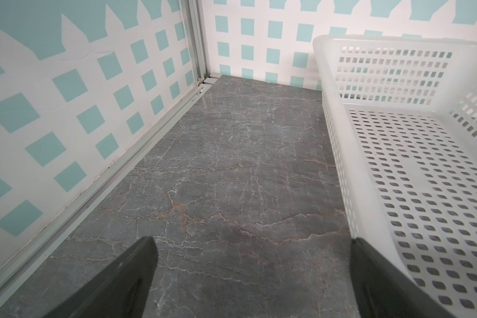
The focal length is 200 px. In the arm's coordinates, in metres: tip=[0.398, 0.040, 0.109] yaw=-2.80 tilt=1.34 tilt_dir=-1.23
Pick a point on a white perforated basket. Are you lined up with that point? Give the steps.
White perforated basket: pixel (393, 73)
Where the gripper would land, going straight down: (248, 306)
Gap right in the picture ≈ 0.235 m
Gap up in the picture ≈ 0.266 m
Picture right, in the arm's axes = (cos(yaw), sin(yaw)) = (cos(-2.80), sin(-2.80)) = (-0.942, -0.335)
Picture up, in the arm's axes = (-sin(yaw), cos(yaw)) = (0.335, -0.942)
Move = gap right × picture right + gap up × picture up = 0.235 × (-0.942, -0.335) + 0.266 × (0.335, -0.942) = (-0.132, -0.329) m
Target = tip + move = (0.398, 0.040) + (-0.132, -0.329) = (0.266, -0.289) m
Length of the move = √((-0.132)² + (-0.329)²) = 0.354 m
Lined up (within 0.02 m)? 0.354 ≥ 0.02, so no
